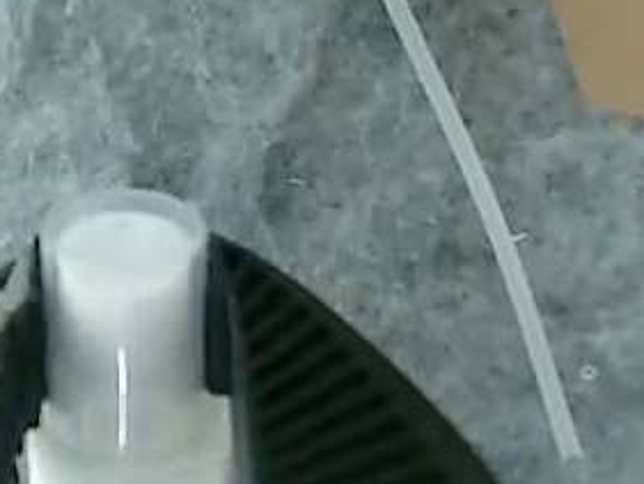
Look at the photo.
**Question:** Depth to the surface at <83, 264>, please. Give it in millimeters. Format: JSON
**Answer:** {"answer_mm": 119}

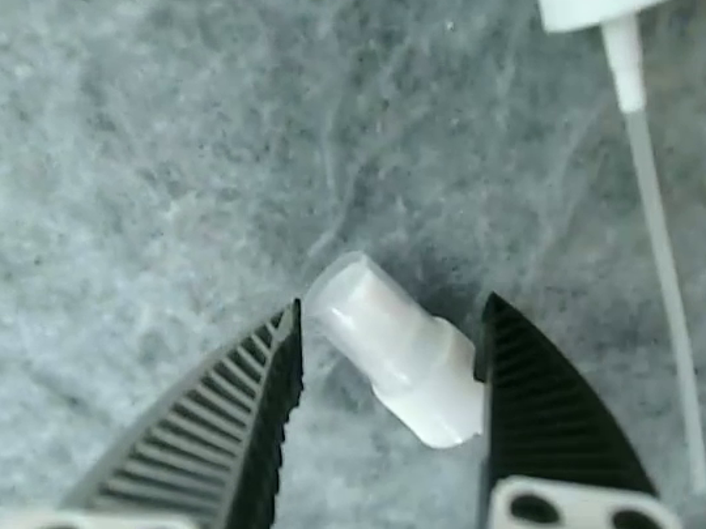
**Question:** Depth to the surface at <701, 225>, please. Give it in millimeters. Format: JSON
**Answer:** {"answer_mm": 118}

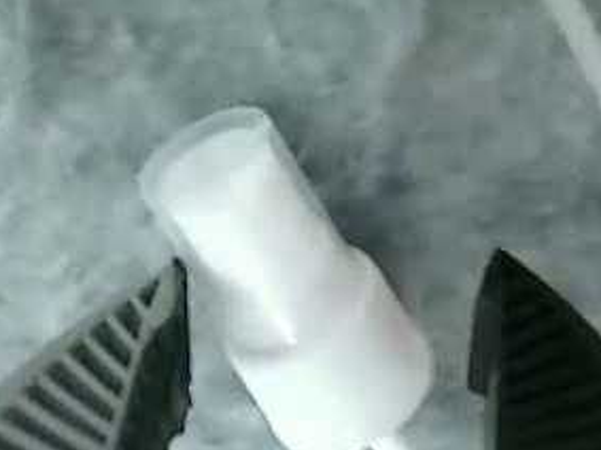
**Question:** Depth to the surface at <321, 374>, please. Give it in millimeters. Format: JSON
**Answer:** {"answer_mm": 121}

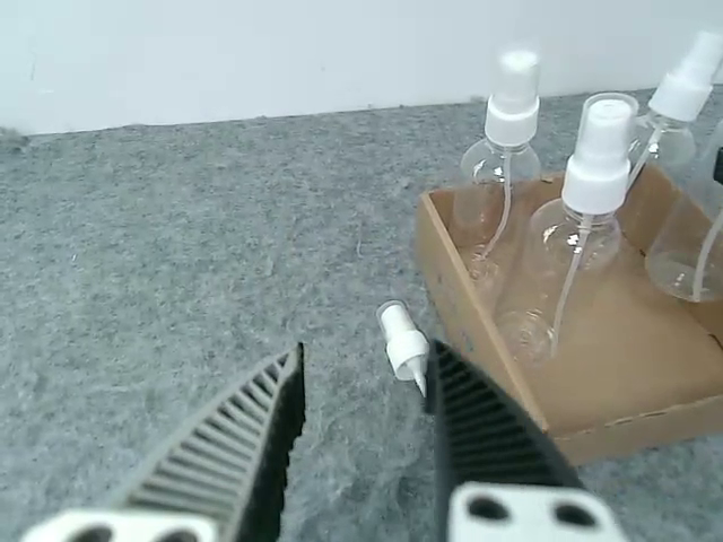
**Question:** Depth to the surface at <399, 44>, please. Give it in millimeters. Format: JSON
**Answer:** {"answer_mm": 495}

